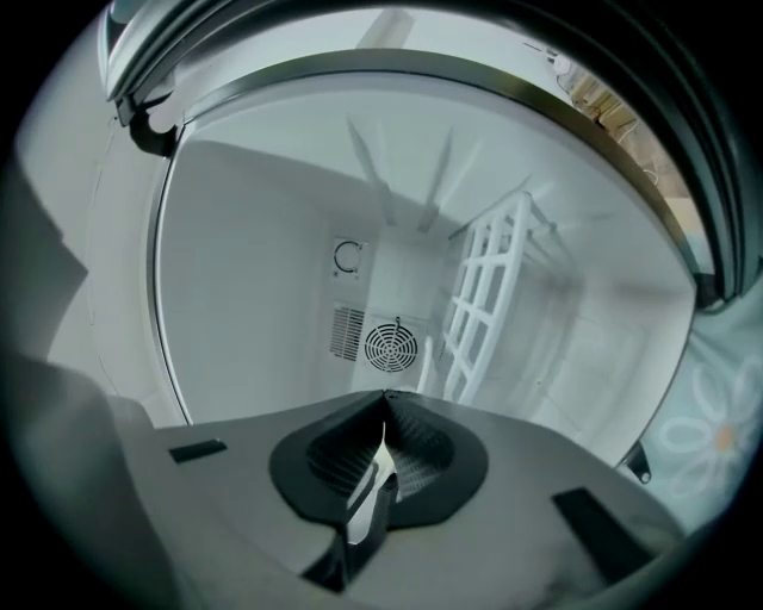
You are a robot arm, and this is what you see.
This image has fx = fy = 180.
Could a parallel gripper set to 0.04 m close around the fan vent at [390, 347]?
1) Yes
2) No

2) No

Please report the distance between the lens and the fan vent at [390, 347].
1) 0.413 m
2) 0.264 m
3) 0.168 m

2) 0.264 m

